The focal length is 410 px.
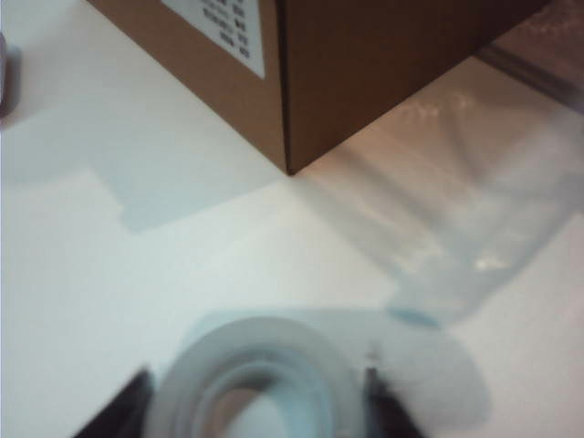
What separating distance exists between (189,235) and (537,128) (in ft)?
0.46

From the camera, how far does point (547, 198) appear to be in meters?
0.14

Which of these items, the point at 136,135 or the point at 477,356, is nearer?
the point at 477,356

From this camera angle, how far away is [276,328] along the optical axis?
113 millimetres

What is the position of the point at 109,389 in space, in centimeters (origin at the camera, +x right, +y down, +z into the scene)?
(-5.0, 4.4, 10.9)

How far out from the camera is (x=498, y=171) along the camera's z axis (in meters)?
0.15

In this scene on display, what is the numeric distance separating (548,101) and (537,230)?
0.224ft

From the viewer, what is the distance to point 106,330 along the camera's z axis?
118 millimetres

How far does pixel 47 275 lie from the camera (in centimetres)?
12.7

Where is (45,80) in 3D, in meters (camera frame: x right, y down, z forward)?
(-0.109, -0.060, 0.179)

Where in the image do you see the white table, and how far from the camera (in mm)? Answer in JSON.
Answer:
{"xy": [81, 273], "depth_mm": 128}

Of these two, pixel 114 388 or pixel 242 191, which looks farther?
pixel 242 191

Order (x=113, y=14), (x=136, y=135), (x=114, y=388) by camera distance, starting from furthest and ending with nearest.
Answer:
(x=113, y=14) → (x=136, y=135) → (x=114, y=388)

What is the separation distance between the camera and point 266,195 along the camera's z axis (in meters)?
0.14

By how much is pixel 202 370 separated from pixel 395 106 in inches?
4.94

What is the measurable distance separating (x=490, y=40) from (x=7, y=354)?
22.3 cm

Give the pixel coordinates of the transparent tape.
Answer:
[255, 379]

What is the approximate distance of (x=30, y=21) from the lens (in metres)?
0.20

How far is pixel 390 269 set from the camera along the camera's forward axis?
0.423ft
